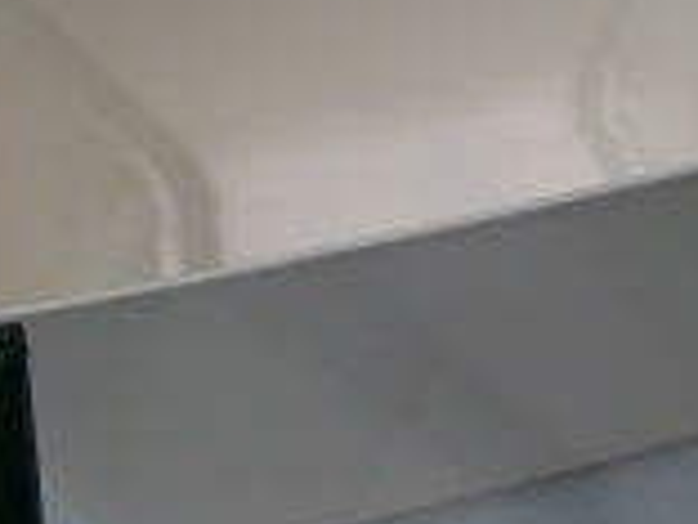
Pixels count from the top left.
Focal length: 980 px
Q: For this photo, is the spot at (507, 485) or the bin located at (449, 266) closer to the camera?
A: The bin located at (449, 266)
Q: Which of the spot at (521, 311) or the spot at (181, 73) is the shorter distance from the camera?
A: The spot at (521, 311)
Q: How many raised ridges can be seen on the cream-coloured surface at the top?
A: Two ridges can be seen on it.
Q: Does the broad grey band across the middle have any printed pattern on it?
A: No, it looks plain and smooth, with only soft shading.
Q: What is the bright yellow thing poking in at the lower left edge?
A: The thing at the lower left edge isn't yellow; it's a very dark, nearly black upright shape, probably part of the gripper.
